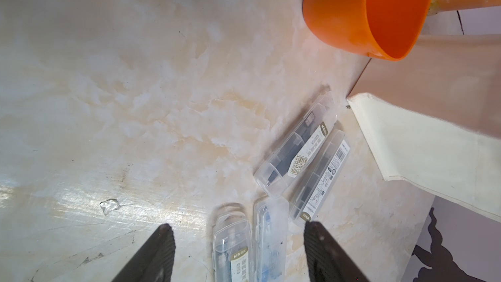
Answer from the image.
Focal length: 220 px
In which direction, left or right, would the orange cup travel across the frame if it were brought toward the middle?
left
Which side of the image, left or right, is nearer to the orange cup?
right
